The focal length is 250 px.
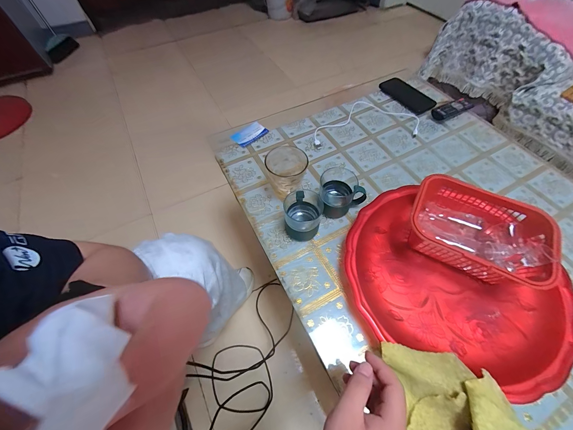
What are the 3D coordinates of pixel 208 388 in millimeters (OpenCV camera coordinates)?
(-235, 522, 738)

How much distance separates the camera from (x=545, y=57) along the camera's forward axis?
0.794 m

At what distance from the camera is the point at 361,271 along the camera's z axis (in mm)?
445

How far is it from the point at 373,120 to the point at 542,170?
1.362ft

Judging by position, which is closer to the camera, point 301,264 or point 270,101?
point 301,264

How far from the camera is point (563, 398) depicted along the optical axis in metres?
0.356

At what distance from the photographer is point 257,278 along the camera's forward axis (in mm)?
929

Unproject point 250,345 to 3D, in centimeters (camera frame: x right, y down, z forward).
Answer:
(-11.6, 42.0, 78.7)

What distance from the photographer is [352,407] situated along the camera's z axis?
9.35 inches

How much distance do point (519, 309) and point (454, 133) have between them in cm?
45.6

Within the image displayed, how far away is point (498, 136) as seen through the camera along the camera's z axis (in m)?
0.652

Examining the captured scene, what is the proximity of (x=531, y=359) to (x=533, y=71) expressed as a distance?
3.191 ft

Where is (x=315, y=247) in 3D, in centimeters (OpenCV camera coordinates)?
(5.8, 6.4, 48.7)

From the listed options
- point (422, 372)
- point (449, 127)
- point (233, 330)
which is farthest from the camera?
point (233, 330)

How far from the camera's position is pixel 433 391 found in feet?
1.100

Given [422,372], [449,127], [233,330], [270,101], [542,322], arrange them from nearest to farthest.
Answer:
[422,372] → [542,322] → [449,127] → [233,330] → [270,101]

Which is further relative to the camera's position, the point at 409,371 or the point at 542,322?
the point at 542,322

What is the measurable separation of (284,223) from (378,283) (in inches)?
8.40

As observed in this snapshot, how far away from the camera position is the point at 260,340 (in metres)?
0.793

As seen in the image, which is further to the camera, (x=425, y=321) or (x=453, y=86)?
(x=453, y=86)

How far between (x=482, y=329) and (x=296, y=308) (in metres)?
0.304

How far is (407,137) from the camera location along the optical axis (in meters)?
0.646

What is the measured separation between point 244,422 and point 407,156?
831 millimetres
